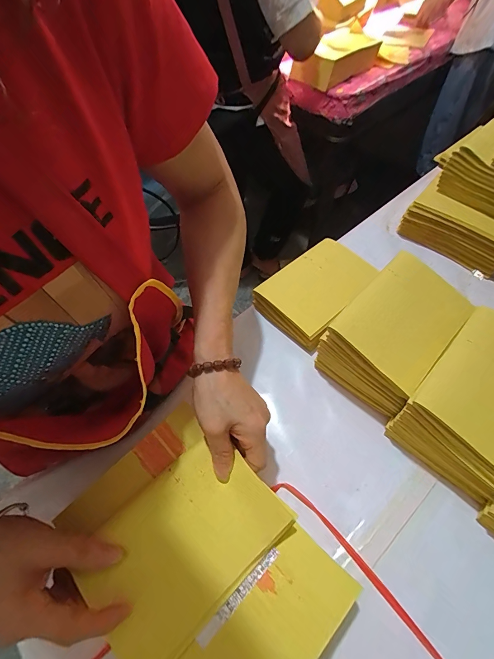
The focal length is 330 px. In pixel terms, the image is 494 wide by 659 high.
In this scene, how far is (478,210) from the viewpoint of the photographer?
51.3 centimetres

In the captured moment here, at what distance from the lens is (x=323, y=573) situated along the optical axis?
10.85 inches

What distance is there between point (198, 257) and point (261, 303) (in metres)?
0.166

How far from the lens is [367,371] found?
1.223 feet

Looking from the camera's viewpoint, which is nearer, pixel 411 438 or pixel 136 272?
pixel 136 272

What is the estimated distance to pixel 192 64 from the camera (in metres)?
0.232

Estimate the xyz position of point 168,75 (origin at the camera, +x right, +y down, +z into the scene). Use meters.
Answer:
(-0.053, -0.170, 0.222)

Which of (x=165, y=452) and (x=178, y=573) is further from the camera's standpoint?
(x=165, y=452)

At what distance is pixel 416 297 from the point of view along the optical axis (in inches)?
15.96

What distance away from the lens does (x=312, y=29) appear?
77.9 cm

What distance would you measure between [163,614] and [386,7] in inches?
82.71

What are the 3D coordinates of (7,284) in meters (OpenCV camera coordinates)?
(-0.135, -0.025, 0.186)

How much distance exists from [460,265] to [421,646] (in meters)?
0.500

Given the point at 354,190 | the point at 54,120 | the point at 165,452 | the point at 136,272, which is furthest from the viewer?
the point at 354,190

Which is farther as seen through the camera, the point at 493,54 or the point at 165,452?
the point at 493,54

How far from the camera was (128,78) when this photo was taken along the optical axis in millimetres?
205

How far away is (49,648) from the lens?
1.022 feet

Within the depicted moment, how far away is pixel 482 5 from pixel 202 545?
175.0 cm

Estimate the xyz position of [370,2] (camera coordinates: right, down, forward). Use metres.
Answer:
(0.484, -1.280, 1.293)

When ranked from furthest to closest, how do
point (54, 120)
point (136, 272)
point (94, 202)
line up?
1. point (136, 272)
2. point (94, 202)
3. point (54, 120)

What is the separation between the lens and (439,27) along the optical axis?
136.8cm

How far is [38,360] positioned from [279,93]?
1105 millimetres

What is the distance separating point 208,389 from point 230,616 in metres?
0.180
